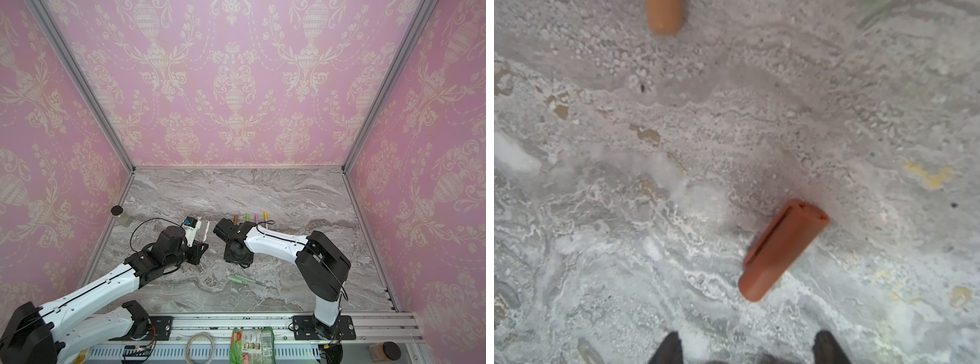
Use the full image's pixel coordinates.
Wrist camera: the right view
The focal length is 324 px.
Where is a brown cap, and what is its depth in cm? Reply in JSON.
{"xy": [781, 249], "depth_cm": 11.1}
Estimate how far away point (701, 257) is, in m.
0.13
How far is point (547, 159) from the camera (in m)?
0.13
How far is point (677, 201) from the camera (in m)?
0.12
